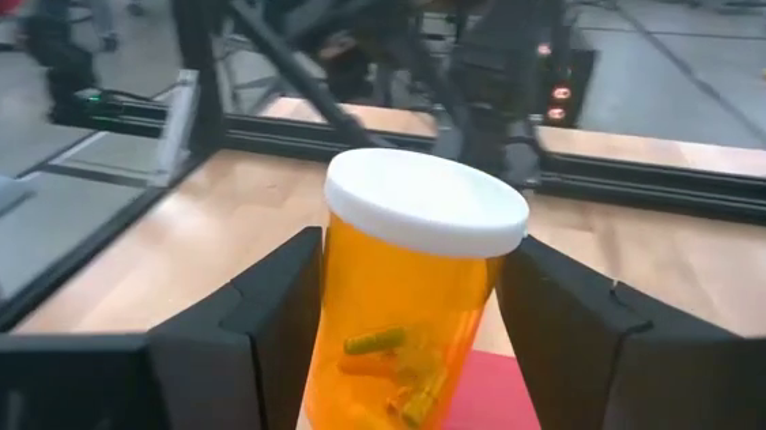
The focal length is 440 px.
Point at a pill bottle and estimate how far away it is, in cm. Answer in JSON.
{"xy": [418, 297], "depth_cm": 8.7}
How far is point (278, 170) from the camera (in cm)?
55.2
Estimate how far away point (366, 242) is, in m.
0.09
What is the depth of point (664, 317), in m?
0.06
